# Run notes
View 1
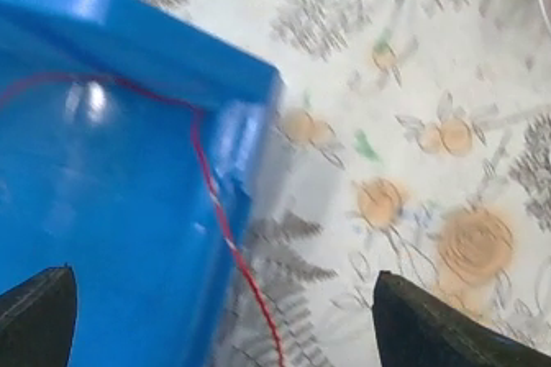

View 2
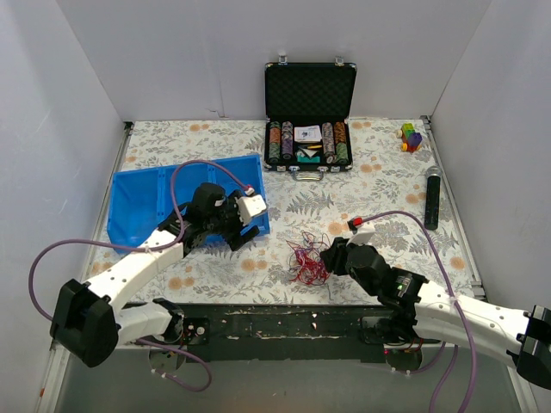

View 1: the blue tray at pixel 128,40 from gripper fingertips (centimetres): 6.8
